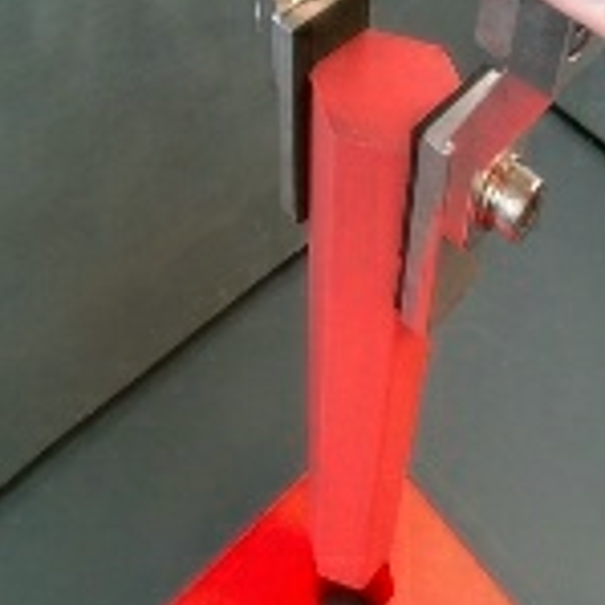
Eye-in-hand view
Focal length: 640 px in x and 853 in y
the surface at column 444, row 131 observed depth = 4.5 inches
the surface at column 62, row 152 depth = 13.6 inches
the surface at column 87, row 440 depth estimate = 13.8 inches
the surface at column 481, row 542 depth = 12.6 inches
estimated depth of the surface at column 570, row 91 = 20.1 inches
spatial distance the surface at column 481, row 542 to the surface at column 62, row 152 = 10.5 inches
